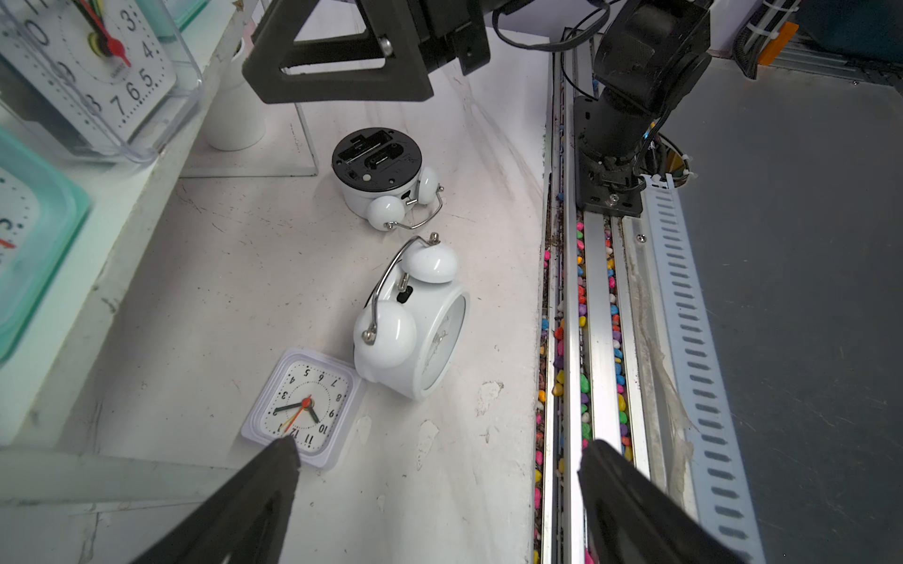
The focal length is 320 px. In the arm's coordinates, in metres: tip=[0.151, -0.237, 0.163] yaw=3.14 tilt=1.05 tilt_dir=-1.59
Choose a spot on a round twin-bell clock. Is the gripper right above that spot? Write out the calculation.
Round twin-bell clock: pixel (415, 337)
Spot straight below the gripper: (438, 481)
Error right in the picture: about -0.014 m
Error up in the picture: about 0.063 m
Picture right, in the arm's axes = (cos(yaw), sin(yaw)) = (cos(3.14), sin(3.14)) = (-1.000, 0.002)
Picture up, in the arm's axes = (-sin(yaw), cos(yaw)) = (-0.002, -1.000)
Move = error right * picture right + error up * picture up = -0.014 * (-1.000, 0.002) + 0.063 * (-0.002, -1.000) = (0.014, -0.063) m
New position = tip + move = (0.151, -0.237) + (0.014, -0.063) = (0.165, -0.300) m
Distance to move = sqrt(0.014^2 + (-0.063)^2) = 0.065 m
Lined up (within 0.02 m)? 0.065 >= 0.02, so no
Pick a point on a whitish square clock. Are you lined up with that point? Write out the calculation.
Whitish square clock: pixel (304, 407)
Spot straight below the gripper: (438, 481)
Error right in the picture: about -0.092 m
Error up in the picture: about 0.040 m
Picture right, in the arm's axes = (cos(yaw), sin(yaw)) = (cos(3.14), sin(3.14)) = (-1.000, 0.002)
Picture up, in the arm's axes = (-sin(yaw), cos(yaw)) = (-0.002, -1.000)
Move = error right * picture right + error up * picture up = -0.092 * (-1.000, 0.002) + 0.040 * (-0.002, -1.000) = (0.092, -0.040) m
New position = tip + move = (0.151, -0.237) + (0.092, -0.040) = (0.243, -0.277) m
Distance to move = sqrt(0.092^2 + (-0.040)^2) = 0.100 m
Lined up (within 0.02 m)? 0.100 >= 0.02, so no
